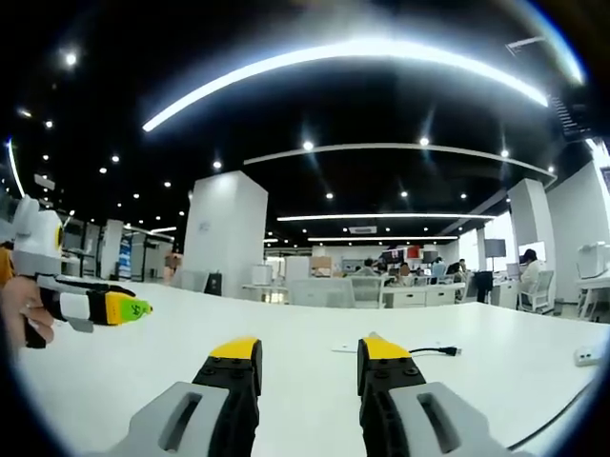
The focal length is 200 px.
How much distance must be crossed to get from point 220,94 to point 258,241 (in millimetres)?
2470

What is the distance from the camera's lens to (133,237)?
4983mm

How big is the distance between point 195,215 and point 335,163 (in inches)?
101.24

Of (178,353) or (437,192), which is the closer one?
(178,353)

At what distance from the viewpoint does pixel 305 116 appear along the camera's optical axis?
7.508 feet

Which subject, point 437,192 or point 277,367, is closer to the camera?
point 277,367

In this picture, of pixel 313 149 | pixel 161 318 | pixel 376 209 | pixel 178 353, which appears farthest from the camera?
pixel 376 209

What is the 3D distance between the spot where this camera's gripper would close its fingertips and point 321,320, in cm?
63.0

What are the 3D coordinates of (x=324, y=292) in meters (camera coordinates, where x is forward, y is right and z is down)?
(1.220, 0.104, 0.317)

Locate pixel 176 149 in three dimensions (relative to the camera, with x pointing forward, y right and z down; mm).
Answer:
(2652, -2240, -1589)

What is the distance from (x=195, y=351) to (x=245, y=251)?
2894 mm

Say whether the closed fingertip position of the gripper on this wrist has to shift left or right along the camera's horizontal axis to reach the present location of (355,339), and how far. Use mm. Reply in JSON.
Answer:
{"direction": "right", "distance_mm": 116}

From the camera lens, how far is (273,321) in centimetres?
67.0

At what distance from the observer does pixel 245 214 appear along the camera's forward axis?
310.4 centimetres

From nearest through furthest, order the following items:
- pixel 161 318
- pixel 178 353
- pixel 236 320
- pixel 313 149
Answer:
pixel 178 353 → pixel 161 318 → pixel 236 320 → pixel 313 149

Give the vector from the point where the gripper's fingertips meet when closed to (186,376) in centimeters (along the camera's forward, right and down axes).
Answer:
(8.7, -19.7, 15.1)

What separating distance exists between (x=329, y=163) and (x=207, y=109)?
2239 millimetres

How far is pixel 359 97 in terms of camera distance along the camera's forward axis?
6.201ft

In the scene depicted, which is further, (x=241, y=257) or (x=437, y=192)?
(x=437, y=192)

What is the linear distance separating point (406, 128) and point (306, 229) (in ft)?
11.88

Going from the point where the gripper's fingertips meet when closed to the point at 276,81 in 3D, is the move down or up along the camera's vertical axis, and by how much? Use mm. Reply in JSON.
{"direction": "up", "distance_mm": 1842}

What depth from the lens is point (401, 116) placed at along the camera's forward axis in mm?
2069

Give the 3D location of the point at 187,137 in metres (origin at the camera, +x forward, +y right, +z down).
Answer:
(2.437, -1.885, -1.633)

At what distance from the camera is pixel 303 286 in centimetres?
120.7

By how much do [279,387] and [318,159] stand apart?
3498mm

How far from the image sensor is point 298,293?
1180 mm

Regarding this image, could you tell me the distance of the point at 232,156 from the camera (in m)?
3.10
